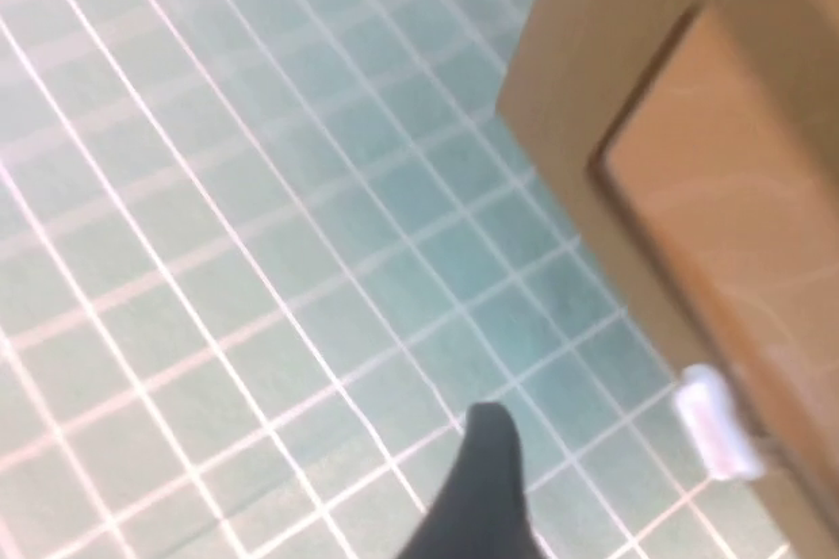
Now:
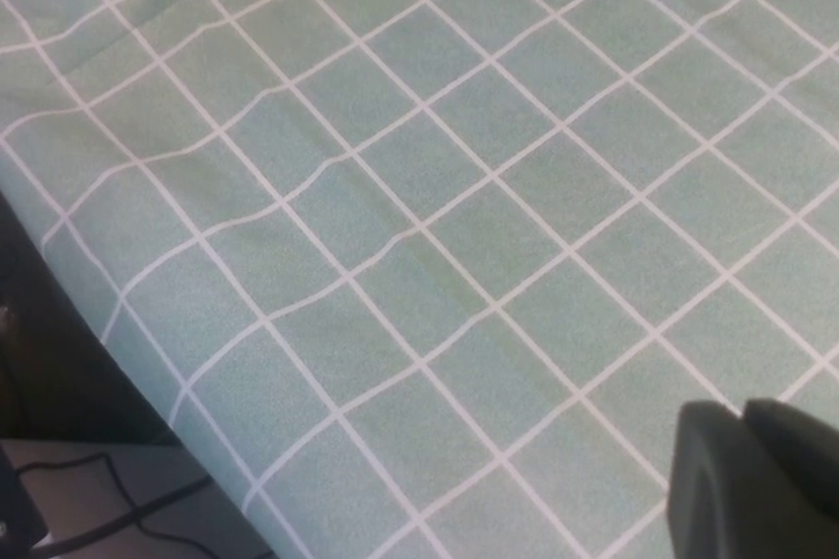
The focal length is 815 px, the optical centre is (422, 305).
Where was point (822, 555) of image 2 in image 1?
on the gripper
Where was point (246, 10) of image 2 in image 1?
out of view
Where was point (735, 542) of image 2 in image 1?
on the gripper
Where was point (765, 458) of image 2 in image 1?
on the gripper
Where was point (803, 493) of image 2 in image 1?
on the gripper
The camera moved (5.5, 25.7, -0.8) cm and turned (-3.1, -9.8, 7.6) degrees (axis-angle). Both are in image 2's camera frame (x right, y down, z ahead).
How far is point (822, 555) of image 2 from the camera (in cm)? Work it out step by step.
Same point in image 1: it moves with the camera, so can't triangulate
Depth ≈ 6.9 cm
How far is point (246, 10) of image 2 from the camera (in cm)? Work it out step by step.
Same point in image 1: out of view, so can't triangulate
Depth ≈ 29.2 cm
